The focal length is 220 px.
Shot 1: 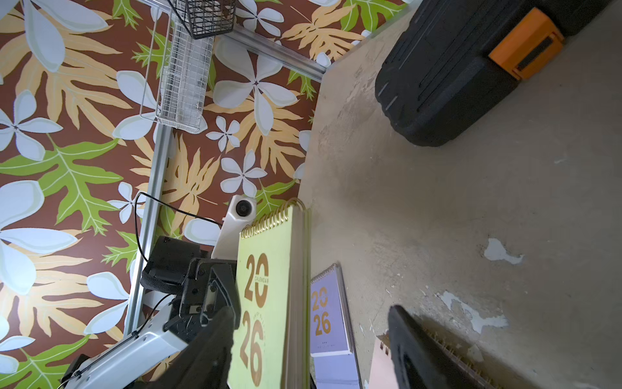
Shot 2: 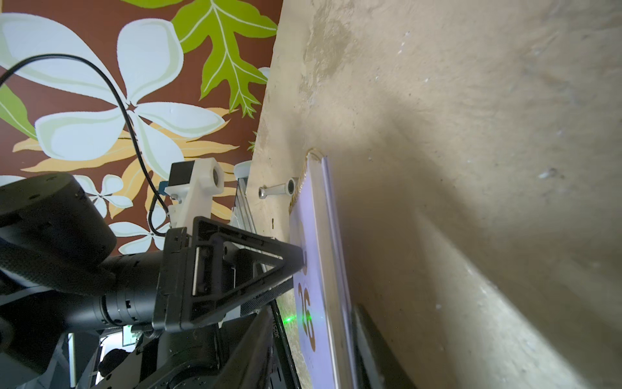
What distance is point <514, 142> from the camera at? 9.2 cm
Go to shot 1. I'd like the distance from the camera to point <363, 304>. 37.0 cm
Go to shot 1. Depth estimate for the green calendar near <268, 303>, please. 14.1 cm
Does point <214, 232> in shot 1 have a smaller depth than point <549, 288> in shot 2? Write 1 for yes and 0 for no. 0
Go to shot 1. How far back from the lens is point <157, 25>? 56.8 cm
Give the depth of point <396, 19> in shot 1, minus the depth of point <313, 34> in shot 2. 20.9 cm
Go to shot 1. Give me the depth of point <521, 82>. 21.7 cm
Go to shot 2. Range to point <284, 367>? 27.8 cm
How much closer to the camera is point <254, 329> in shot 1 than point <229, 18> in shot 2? 17.5 cm
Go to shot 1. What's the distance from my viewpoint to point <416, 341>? 7.2 cm
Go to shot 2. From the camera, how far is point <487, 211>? 10.0 cm
